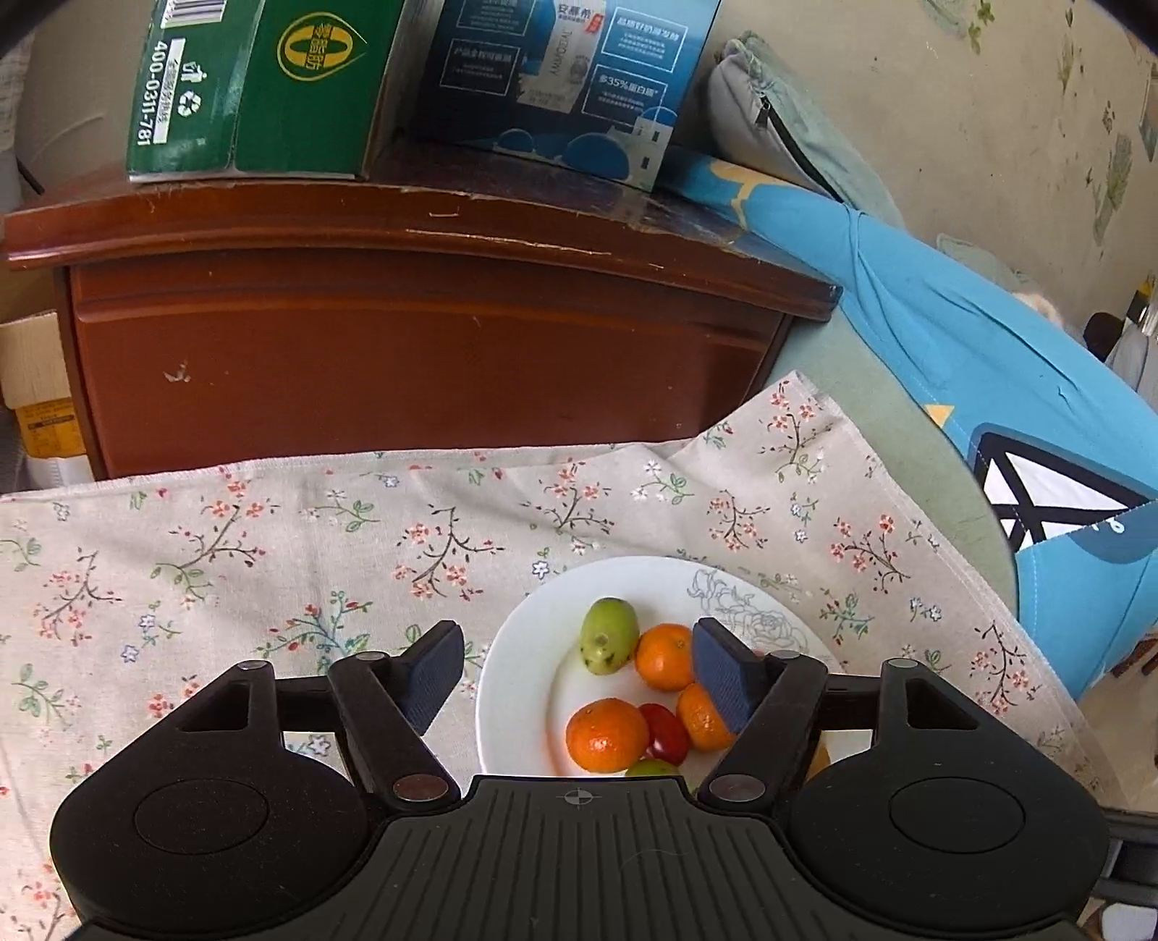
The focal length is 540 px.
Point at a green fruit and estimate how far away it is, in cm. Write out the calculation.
Position in the image: (610, 635)
Edges: (593, 674), (623, 600)
Size in pixels = √((623 - 593)² + (674 - 600)²) = 80 px
Physical size ≈ 3.6 cm
Depth = focal length · physical size / size in pixels = 540 · 3.6 / 80 = 24.3 cm
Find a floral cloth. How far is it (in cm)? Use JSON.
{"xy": [218, 551], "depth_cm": 22.6}
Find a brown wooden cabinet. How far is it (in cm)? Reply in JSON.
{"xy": [435, 348], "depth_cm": 26.8}
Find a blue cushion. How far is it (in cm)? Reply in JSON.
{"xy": [1014, 377], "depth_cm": 22.4}
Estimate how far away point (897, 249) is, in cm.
28.8
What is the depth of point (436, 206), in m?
0.201
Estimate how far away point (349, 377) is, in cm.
25.9
